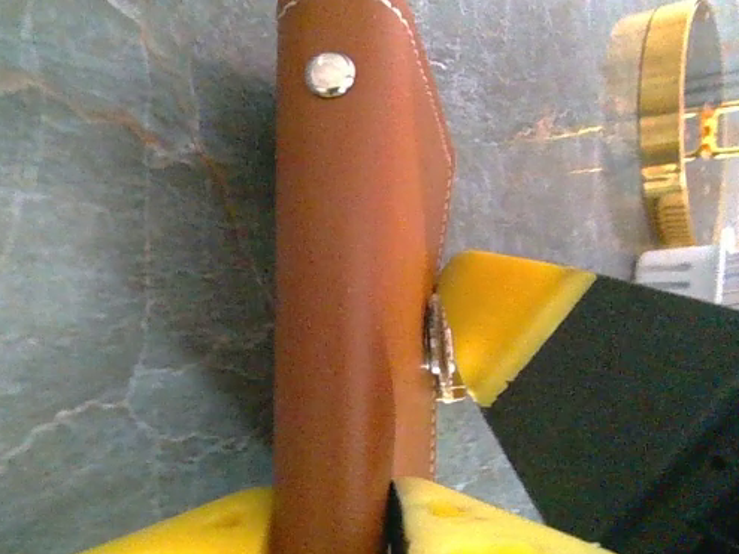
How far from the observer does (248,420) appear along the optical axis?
0.107 meters

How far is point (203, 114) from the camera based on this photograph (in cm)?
9.9

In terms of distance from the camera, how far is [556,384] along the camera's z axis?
11.3 cm

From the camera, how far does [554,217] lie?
0.228 metres

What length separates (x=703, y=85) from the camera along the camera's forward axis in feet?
1.190

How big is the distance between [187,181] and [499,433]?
0.246 ft

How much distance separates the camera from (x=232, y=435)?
0.341 feet

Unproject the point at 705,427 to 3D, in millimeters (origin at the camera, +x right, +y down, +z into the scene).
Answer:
(58, 26, 104)

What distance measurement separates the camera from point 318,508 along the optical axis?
0.235 feet

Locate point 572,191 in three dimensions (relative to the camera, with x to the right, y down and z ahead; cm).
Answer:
(8.2, -3.4, 24.3)

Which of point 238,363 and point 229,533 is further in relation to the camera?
point 238,363

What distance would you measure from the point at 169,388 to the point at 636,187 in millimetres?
296

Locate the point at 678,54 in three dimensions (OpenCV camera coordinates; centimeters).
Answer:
(16.2, -11.6, 31.9)

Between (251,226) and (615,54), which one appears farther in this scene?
(615,54)

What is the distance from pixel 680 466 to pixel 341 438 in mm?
68

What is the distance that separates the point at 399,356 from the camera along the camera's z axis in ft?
0.300

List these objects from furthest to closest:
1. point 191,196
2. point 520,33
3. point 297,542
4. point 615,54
point 615,54, point 520,33, point 191,196, point 297,542

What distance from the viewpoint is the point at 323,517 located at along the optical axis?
7.2cm

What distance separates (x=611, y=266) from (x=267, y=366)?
0.224m

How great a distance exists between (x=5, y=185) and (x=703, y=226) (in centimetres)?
41.1

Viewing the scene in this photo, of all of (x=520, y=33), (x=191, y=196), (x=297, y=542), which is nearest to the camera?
(x=297, y=542)

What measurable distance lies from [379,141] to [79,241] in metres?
0.045

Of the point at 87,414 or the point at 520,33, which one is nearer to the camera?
the point at 87,414
